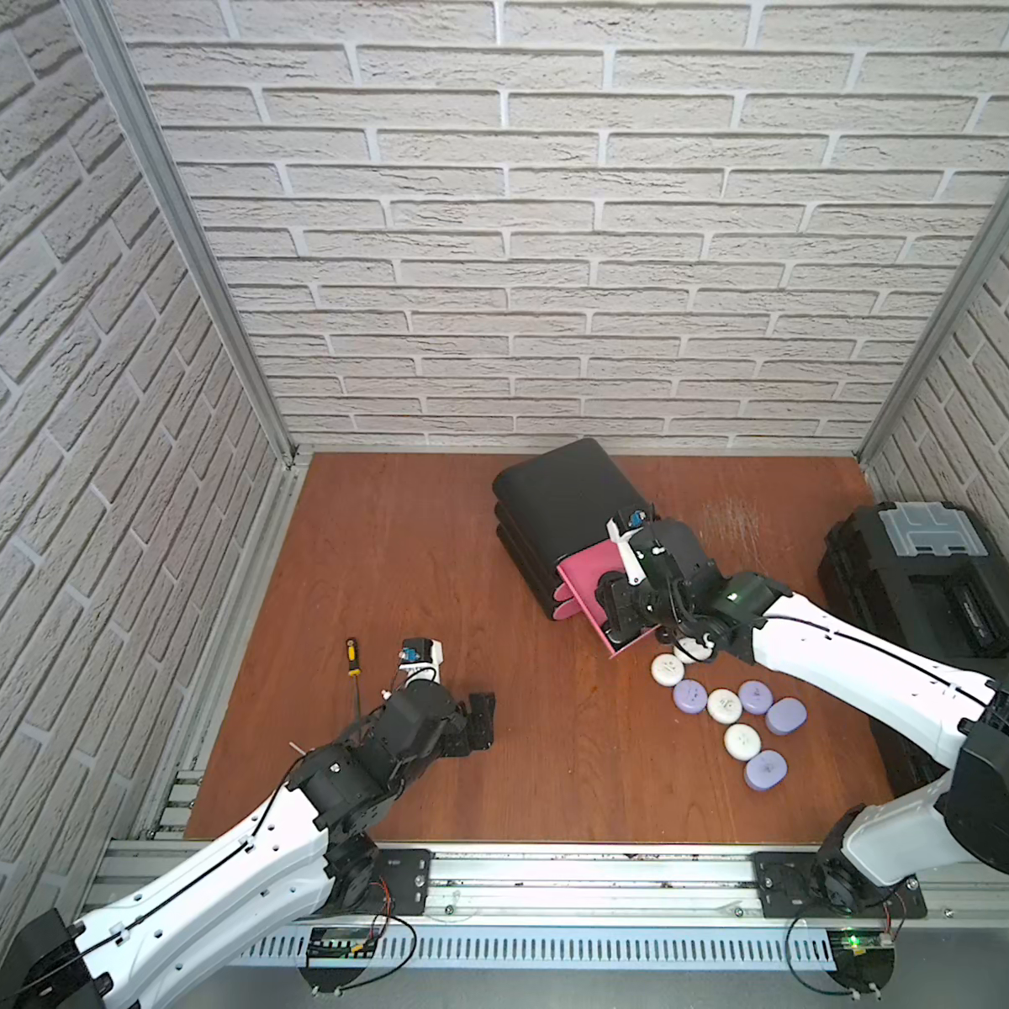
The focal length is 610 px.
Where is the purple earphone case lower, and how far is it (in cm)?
(765, 768), 82.6 cm
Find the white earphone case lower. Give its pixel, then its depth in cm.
(742, 742), 85.3 cm
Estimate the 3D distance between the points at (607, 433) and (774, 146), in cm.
56.1
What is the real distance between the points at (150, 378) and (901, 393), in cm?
123.1
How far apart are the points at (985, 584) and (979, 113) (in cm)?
61.8
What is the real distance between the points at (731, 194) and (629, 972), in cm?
102.1
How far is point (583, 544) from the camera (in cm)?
87.0
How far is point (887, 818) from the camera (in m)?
0.594
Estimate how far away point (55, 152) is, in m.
0.674
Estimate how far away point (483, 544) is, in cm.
109.0
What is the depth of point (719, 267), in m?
0.970
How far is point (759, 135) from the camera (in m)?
0.817
